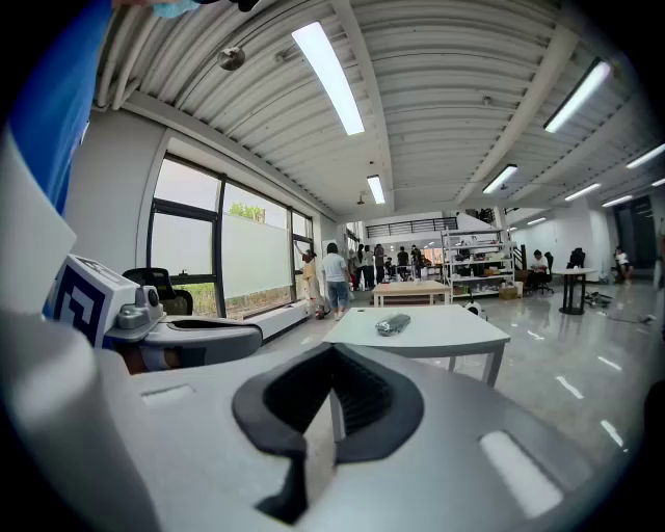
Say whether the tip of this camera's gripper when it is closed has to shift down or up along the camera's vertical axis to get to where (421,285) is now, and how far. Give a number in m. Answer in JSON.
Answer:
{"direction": "down", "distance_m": 0.267}

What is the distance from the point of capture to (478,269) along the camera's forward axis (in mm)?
3438

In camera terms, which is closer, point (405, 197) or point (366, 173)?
point (366, 173)

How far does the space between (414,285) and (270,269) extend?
2532 mm

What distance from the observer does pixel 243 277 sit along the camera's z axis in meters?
2.306

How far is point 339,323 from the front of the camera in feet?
2.922

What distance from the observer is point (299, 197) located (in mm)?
3312

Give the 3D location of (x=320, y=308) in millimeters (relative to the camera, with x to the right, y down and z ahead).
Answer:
(-294, 977, 3375)

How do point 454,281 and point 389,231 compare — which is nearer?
point 454,281

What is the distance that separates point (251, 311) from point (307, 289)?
4.364 ft

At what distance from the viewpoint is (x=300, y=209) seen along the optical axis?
3.746 m

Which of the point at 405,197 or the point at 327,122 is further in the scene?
the point at 405,197

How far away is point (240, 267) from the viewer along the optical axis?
7.417 ft

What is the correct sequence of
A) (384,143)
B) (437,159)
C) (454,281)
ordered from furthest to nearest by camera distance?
(454,281), (437,159), (384,143)

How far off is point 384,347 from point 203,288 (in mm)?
2246

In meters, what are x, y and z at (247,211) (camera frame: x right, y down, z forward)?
(-1.493, -0.911, 2.446)

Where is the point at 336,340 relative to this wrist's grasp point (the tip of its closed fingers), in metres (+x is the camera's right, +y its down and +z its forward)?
(0.017, 0.301, 0.576)

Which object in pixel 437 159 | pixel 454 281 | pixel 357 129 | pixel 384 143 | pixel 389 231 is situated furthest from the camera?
pixel 389 231

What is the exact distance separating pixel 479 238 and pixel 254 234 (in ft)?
19.370

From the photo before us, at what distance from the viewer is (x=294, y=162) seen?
93.14 inches

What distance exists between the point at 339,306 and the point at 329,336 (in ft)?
8.649

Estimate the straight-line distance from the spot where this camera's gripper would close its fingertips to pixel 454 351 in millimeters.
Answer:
672

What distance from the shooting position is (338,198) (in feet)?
13.164

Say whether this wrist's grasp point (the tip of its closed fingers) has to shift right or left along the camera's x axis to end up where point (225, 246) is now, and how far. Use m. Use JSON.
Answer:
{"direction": "left", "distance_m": 1.581}

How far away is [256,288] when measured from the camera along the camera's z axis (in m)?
2.533

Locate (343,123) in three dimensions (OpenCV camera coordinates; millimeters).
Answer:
(99, -1466, 1303)

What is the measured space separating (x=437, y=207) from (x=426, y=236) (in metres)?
1.197
